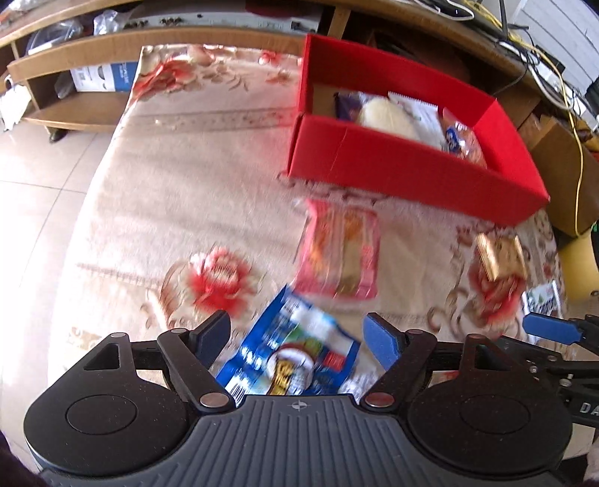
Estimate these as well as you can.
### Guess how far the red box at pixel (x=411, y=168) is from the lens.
about 21.0cm

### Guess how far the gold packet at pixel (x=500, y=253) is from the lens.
about 23.8cm

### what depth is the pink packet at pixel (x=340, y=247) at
about 18.6cm

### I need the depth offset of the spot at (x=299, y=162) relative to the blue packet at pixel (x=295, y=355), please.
about 5.6cm

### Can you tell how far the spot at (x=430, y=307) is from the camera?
about 21.0cm

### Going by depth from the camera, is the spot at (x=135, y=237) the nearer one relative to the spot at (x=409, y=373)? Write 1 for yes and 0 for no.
0

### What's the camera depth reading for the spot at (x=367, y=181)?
about 23.3cm

